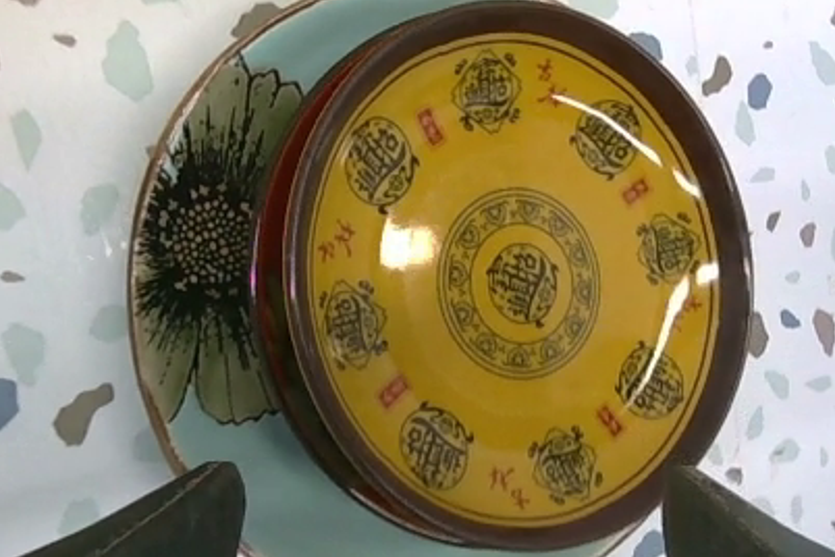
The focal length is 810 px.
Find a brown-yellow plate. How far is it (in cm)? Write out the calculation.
Position in the image: (516, 237)
Edge pixels: (518, 3), (518, 547)
Apparent size = 547 − 3 = 544 px
Physical size ≈ 14.8 cm
Depth = focal length × physical size ÷ apparent size = 810 × 14.8 ÷ 544 = 22.0 cm
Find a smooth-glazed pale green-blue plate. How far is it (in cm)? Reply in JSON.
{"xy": [318, 539], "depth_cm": 23.3}
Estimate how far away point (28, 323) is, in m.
0.217
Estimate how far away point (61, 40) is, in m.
0.220
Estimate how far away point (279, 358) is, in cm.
20.4
